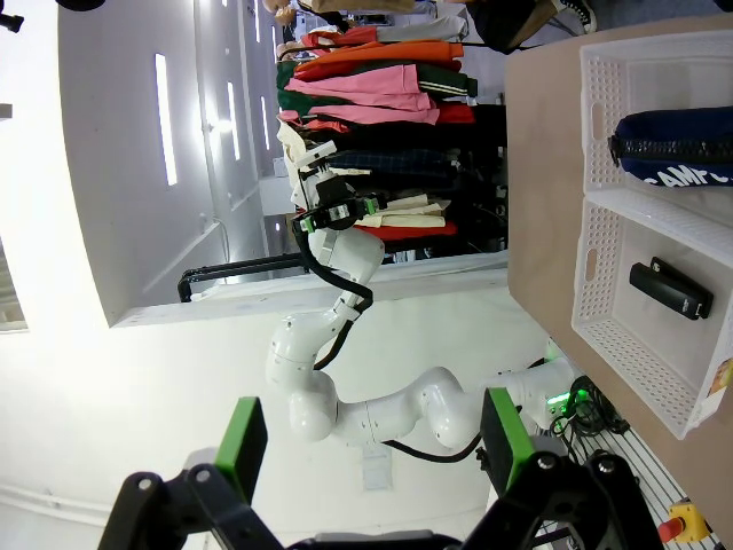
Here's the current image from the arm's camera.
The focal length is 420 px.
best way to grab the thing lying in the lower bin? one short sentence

Close the jaws across its narrow width near the middle and lift it straight up.

farther from camera: the pouch at (677, 155) than the point at (180, 111)? Answer yes or no.

No

What is the Euclidean distance between the pouch at (677, 155) and the point at (155, 138), in feet? Leave out the unit.

9.5

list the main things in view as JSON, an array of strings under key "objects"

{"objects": ["white robot arm", "black and green gripper fingers", "white perforated plastic bins", "navy zipped pouch", "black stapler", "rack of clothes", "brown tabletop", "black cables", "red and yellow emergency stop button"]}

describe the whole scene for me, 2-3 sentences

The view is turned sideways and shows a white robot arm mounted by a table, with white perforated plastic bins holding a navy zipped pouch and a black stapler-like item. A rack of colourful clothes stands in the background beside white walls. Black gripper fingers with green pads show at the bottom edge.

